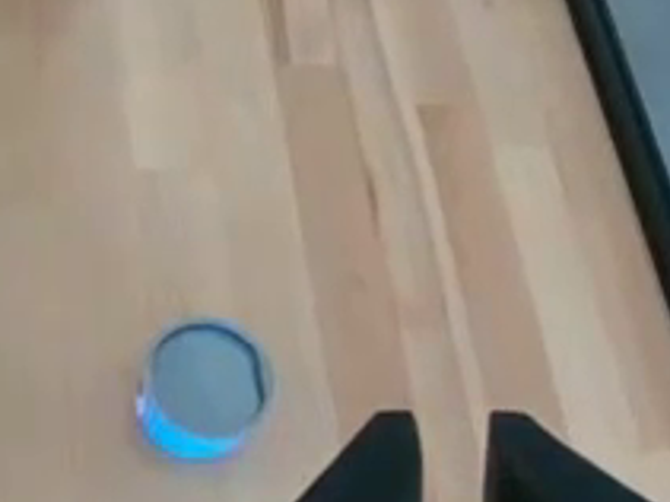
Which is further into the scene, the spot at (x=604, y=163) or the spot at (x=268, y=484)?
The more distant is the spot at (x=604, y=163).
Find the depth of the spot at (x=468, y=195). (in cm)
The spot at (x=468, y=195) sits about 66.4 cm away.
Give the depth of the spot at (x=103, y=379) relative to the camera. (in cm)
52.5 cm.
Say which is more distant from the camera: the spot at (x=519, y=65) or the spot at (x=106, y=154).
That's the spot at (x=519, y=65).
